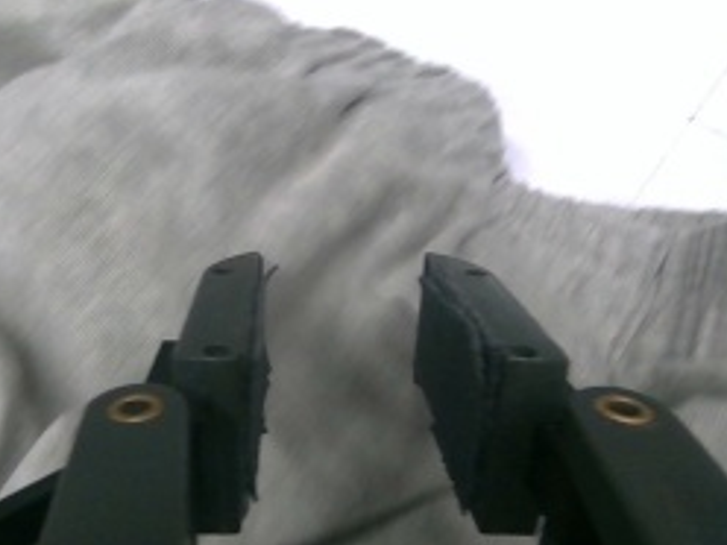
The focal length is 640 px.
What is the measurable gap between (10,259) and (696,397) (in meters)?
0.166

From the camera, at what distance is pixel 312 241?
160 millimetres

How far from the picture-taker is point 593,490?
0.213 ft

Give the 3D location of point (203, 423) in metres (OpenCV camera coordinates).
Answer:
(-0.019, 0.018, 0.075)

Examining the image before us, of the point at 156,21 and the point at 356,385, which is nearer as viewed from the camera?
the point at 356,385

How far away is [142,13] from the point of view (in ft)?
0.657

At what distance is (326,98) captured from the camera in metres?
0.181

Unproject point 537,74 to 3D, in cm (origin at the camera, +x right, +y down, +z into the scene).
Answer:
(5.4, -6.2, 20.7)

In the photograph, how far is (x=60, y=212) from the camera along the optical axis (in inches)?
6.16

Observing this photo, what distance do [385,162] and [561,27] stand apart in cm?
8.8

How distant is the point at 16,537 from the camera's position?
0.061 metres

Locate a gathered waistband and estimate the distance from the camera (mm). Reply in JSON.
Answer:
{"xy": [669, 253], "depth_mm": 176}

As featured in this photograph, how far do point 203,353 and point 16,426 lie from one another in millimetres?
92

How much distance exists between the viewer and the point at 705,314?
16.4 cm

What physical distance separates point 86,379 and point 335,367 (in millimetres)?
57

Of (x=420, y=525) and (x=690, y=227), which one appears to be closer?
(x=420, y=525)

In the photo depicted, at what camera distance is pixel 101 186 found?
0.160m

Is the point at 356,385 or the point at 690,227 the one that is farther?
the point at 690,227
